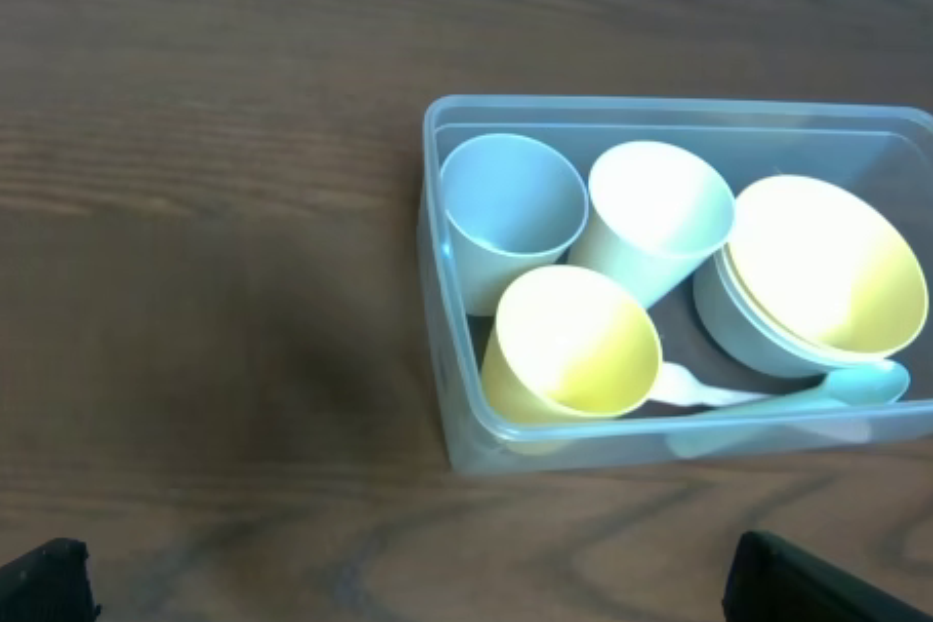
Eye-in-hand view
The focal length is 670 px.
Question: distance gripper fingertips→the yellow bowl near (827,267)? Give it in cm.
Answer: The Euclidean distance from the gripper fingertips to the yellow bowl near (827,267) is 42.0 cm.

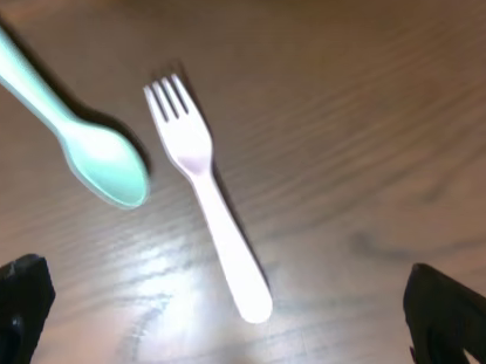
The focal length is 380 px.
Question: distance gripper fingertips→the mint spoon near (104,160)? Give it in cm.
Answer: The Euclidean distance from the gripper fingertips to the mint spoon near (104,160) is 13.3 cm.

